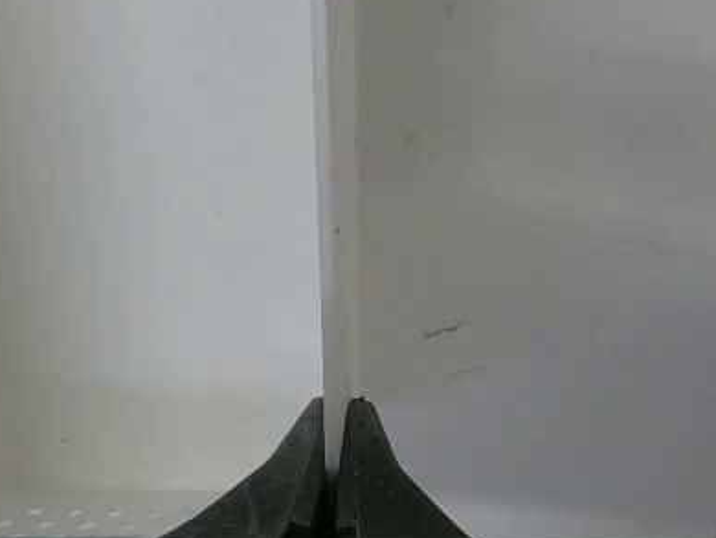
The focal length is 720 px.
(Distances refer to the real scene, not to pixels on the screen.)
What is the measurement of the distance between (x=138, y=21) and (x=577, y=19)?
0.131 m

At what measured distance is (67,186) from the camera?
0.216 m

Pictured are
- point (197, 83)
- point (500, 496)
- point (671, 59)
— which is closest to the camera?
point (197, 83)

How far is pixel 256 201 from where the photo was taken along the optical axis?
21.7 centimetres

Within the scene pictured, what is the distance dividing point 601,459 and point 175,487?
0.152 meters

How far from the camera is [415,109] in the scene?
23.1 centimetres

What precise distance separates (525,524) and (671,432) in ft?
0.205

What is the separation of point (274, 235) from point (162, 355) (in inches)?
2.07

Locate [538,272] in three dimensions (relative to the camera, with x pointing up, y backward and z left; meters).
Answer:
(-0.001, -0.242, -0.061)

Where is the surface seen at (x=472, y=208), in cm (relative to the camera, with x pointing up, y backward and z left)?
(2.0, -23.7, -3.8)

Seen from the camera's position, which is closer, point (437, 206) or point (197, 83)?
point (197, 83)

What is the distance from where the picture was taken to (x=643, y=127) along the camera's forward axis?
0.235 meters

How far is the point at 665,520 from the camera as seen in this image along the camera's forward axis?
26.2 cm

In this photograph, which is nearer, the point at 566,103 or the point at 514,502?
the point at 566,103

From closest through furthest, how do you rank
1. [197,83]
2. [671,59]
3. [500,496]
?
[197,83] → [671,59] → [500,496]

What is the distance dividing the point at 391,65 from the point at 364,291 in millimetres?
72

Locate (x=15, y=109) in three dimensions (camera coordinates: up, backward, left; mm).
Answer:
(46, -212, 99)

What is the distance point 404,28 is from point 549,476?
6.37 inches

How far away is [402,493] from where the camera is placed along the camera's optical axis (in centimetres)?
9.1

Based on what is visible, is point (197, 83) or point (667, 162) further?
point (667, 162)

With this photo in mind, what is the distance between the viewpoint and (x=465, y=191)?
0.775 feet

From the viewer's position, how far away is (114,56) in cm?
20.9

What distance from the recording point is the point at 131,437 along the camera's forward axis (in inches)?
9.27
